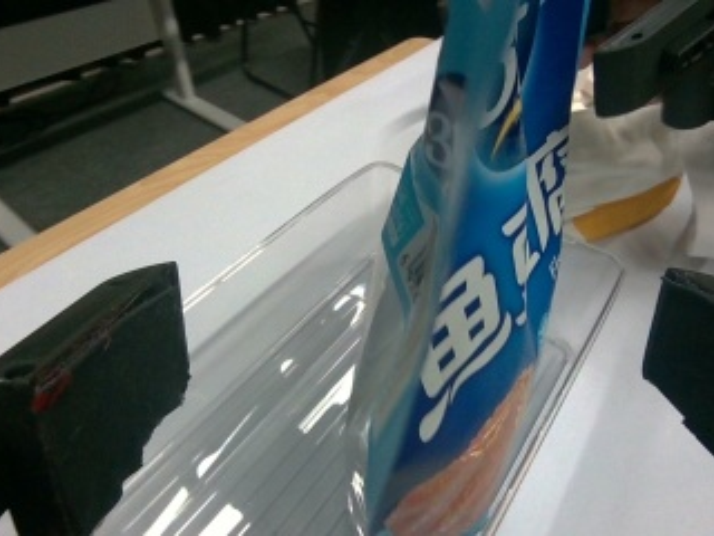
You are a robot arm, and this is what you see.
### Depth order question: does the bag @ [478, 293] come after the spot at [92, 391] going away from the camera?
Yes

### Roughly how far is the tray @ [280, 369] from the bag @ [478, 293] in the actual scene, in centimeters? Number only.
19.1

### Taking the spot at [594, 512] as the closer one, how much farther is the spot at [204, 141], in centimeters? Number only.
143.8

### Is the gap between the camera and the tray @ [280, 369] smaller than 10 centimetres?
No

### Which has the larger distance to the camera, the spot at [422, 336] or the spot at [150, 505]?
spot at [150, 505]

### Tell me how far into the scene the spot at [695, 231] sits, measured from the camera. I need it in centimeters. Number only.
29.5

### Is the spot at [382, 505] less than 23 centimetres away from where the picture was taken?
Yes

